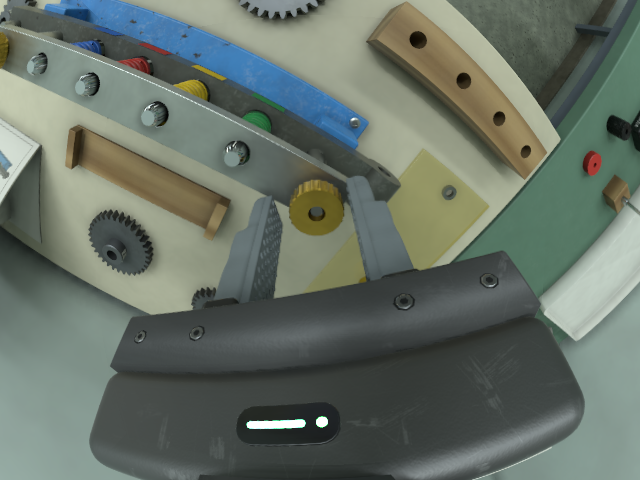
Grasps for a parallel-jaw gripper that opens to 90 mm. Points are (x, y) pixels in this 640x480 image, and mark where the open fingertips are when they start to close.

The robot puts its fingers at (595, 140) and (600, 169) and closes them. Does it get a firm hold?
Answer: No

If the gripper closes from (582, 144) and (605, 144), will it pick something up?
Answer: No

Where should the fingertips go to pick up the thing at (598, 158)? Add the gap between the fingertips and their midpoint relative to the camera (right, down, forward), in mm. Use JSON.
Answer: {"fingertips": [[582, 178], [597, 144]], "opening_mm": 56, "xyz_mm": [375, -109, 260]}

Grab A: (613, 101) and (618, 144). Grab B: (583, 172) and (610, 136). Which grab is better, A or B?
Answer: A

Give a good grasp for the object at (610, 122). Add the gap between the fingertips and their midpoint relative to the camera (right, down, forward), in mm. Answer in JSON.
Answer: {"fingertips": [[610, 140], [618, 109]], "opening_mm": 49, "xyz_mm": [404, -158, 219]}

